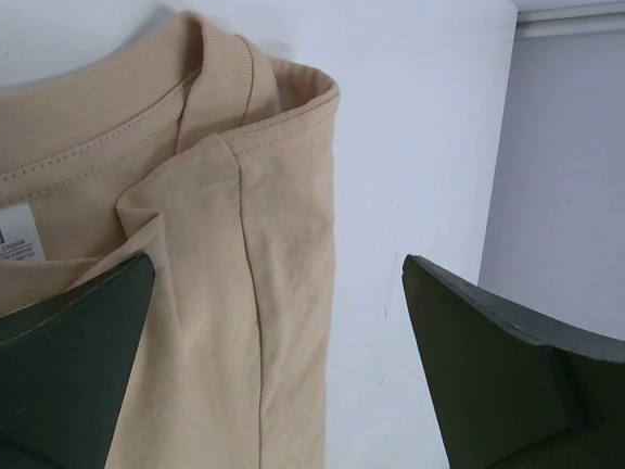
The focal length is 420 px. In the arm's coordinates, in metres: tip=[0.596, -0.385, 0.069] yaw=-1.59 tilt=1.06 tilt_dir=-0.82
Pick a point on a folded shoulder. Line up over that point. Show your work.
Folded shoulder: at (213, 306)
Going straight down, the gripper lands at: (207, 254)
Offset right in the picture ≈ 0.002 m
Offset up in the picture ≈ -0.023 m
Picture right, in the arm's axes = (cos(yaw), sin(yaw)) = (cos(-1.59), sin(-1.59)) = (-0.019, -1.000)
Picture up, in the arm's axes = (-sin(yaw), cos(yaw)) = (1.000, -0.019)
Move = offset right · picture right + offset up · picture up = 0.002 · (-0.019, -1.000) + (-0.023) · (1.000, -0.019) = (-0.023, -0.002) m
Goal = tip + move = (0.596, -0.385) + (-0.023, -0.002) = (0.573, -0.387) m
Distance to move = √((-0.023)² + (-0.002)²) = 0.023 m
Already lined up (within 0.02 m)? 0.023 ≥ 0.02, so no
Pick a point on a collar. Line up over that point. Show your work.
Collar: at (289, 127)
Going straight down, the gripper lands at: (207, 254)
Offset right in the picture ≈ 0.035 m
Offset up in the picture ≈ 0.049 m
Picture right, in the arm's axes = (cos(yaw), sin(yaw)) = (cos(-1.59), sin(-1.59)) = (-0.019, -1.000)
Picture up, in the arm's axes = (-sin(yaw), cos(yaw)) = (1.000, -0.019)
Move = offset right · picture right + offset up · picture up = 0.035 · (-0.019, -1.000) + 0.049 · (1.000, -0.019) = (0.048, -0.036) m
Goal = tip + move = (0.596, -0.385) + (0.048, -0.036) = (0.644, -0.421) m
Distance to move = √(0.048² + (-0.036)²) = 0.060 m
Already lined up (within 0.02 m)? 0.060 ≥ 0.02, so no
